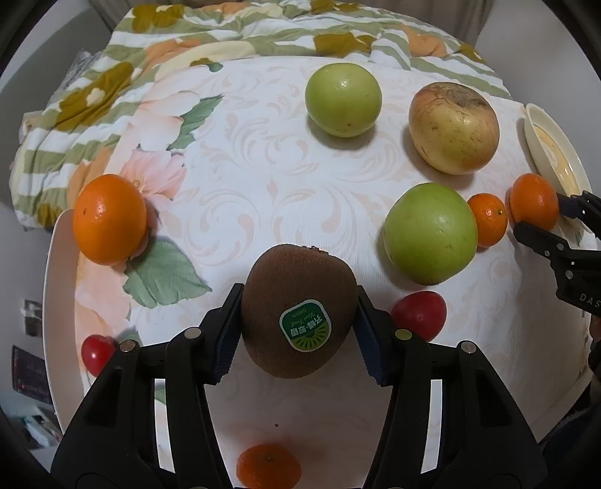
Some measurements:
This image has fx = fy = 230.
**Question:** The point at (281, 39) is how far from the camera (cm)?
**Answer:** 49.3 cm.

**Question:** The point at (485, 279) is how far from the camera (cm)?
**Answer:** 12.4 cm.

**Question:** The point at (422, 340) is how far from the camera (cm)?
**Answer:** 6.8 cm.

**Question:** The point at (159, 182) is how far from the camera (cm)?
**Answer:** 15.0 cm.

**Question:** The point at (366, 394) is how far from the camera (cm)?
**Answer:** 10.5 cm.

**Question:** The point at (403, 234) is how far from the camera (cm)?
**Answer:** 10.0 cm.

